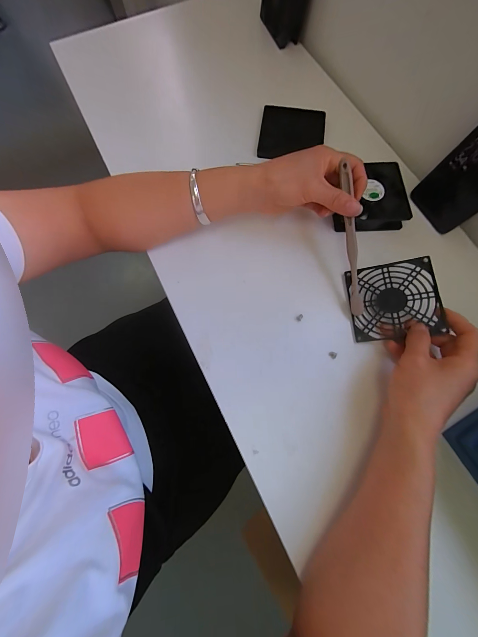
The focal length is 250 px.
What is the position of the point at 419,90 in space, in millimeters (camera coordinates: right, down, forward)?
(379, -479, 526)

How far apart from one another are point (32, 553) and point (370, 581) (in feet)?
0.802

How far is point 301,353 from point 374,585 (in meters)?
0.199

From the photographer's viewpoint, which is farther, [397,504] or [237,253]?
[237,253]

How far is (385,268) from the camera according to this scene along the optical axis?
30.7 centimetres

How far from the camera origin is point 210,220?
0.315 meters

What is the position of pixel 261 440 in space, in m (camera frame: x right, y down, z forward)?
(0.025, 0.135, 0.275)

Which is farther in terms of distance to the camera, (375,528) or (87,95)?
(87,95)

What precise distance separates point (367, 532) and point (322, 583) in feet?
0.193

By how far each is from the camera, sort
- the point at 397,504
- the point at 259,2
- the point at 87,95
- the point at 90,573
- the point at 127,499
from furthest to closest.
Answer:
the point at 87,95 → the point at 259,2 → the point at 127,499 → the point at 397,504 → the point at 90,573

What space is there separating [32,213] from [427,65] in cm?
73.9

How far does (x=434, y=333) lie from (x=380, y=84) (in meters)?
0.590

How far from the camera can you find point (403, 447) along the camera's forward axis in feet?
0.716

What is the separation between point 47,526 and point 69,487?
34mm

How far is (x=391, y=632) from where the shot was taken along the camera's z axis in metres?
0.177

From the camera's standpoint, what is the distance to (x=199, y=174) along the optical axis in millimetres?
289

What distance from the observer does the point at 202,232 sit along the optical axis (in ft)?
1.103

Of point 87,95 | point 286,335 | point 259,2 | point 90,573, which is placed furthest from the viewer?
point 87,95

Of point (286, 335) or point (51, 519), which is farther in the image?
point (286, 335)

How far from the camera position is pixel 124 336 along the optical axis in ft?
1.739

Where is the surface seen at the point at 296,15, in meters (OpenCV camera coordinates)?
(0.095, -0.503, 0.415)

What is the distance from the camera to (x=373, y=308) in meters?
0.302

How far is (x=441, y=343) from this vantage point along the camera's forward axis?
27.4cm
